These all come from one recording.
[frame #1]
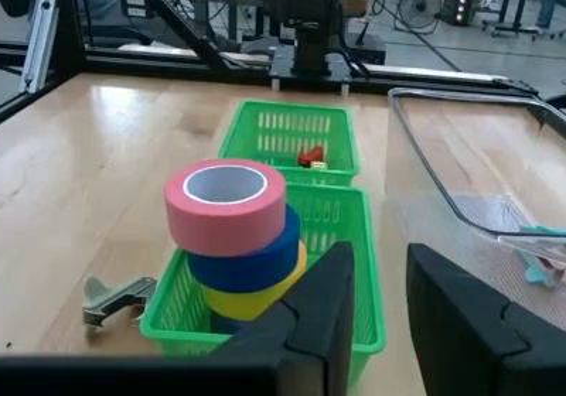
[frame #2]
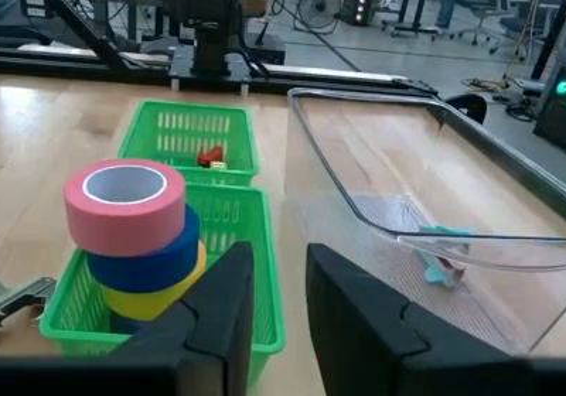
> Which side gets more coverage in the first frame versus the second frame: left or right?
left
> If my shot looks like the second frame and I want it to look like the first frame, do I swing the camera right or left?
left
